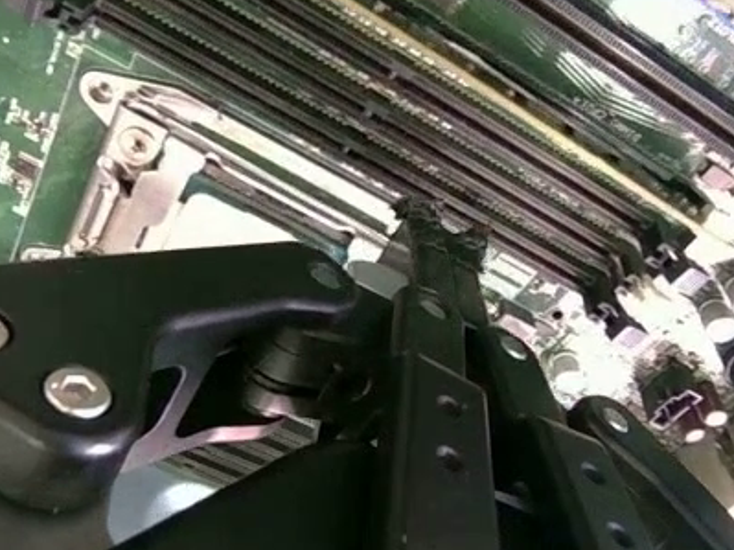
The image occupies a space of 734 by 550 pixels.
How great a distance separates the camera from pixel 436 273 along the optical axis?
135mm

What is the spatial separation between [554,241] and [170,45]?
0.328 ft

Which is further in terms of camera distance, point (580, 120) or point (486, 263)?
point (486, 263)

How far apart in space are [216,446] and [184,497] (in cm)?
2.5

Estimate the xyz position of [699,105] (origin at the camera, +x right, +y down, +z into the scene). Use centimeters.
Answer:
(6.7, -3.4, 14.7)

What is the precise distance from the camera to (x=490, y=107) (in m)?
0.160

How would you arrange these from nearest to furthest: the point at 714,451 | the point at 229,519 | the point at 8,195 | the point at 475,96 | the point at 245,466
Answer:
the point at 229,519 < the point at 475,96 < the point at 8,195 < the point at 714,451 < the point at 245,466

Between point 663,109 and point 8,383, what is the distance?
13.2 centimetres

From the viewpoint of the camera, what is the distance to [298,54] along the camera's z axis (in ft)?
0.508

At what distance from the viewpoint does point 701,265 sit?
164 mm

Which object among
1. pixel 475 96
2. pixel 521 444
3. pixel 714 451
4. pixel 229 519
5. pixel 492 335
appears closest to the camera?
pixel 229 519

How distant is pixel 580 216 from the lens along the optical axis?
17.6cm

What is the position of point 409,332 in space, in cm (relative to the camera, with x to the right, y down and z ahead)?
(0.6, 0.8, 10.6)

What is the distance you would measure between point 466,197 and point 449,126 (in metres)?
0.021

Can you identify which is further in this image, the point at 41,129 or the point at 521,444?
the point at 41,129

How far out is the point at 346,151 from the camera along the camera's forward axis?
167 mm

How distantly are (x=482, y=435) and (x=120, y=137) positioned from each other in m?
0.115

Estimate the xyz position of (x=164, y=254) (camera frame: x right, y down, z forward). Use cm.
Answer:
(-2.7, -0.3, 9.9)

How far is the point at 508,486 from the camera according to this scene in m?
0.096

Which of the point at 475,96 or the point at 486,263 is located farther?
the point at 486,263

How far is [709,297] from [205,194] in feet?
0.424

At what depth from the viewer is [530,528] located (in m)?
0.086

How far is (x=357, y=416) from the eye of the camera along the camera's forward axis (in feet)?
0.326
